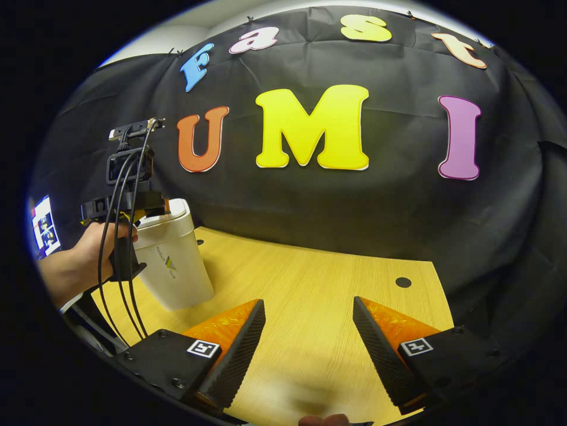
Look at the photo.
What's the as-the-crow-flies distance from the spot at pixel (294, 82) to the spot at pixel (326, 310) (centimetres)? Digits only. 74.7
Range to the spot at pixel (285, 171) (centimetres)? Digits only. 55.9
Is the spot at pixel (326, 310) out past 20 cm from the camera? yes
In this picture, how far from the camera is the spot at pixel (294, 82) (centimetres)? Digits only. 45.0
